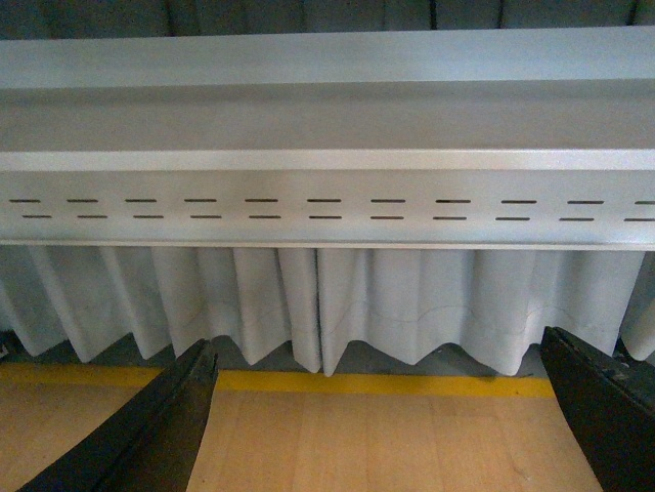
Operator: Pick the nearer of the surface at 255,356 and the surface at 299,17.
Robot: The surface at 299,17.
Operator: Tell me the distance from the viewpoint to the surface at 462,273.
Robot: 32.1 in.
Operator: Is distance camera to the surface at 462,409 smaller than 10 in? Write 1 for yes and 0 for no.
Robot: 0
